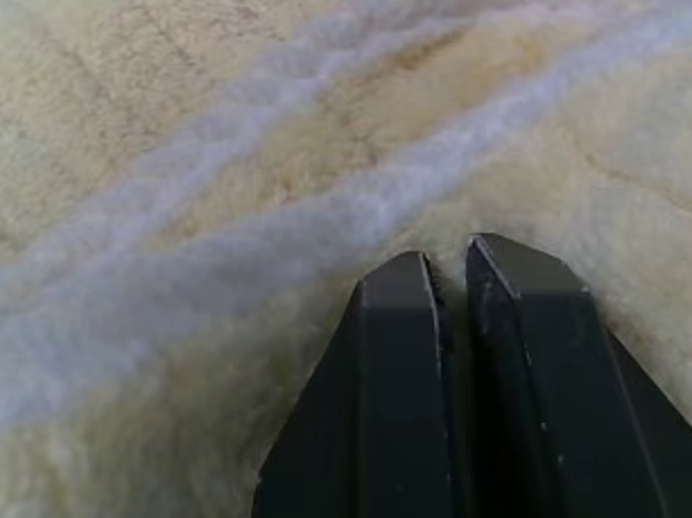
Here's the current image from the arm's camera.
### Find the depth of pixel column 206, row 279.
about 3.5 in

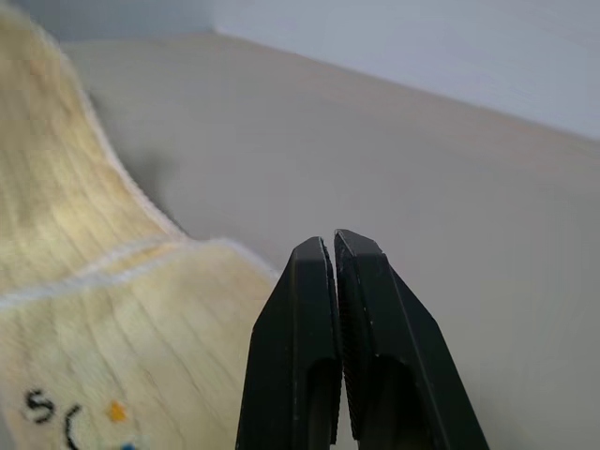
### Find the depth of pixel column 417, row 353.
about 2.4 in

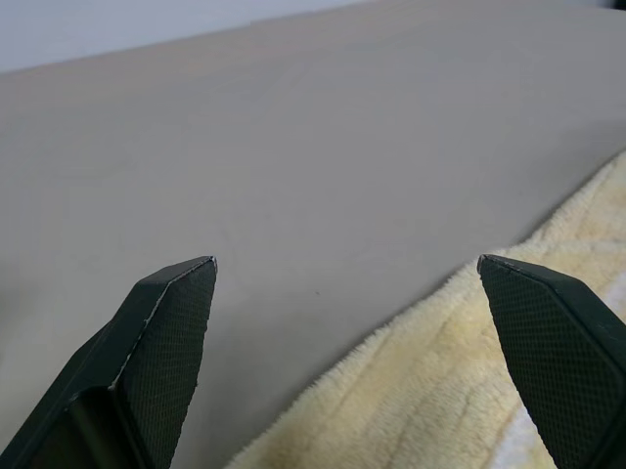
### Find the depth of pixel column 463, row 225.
about 8.5 in

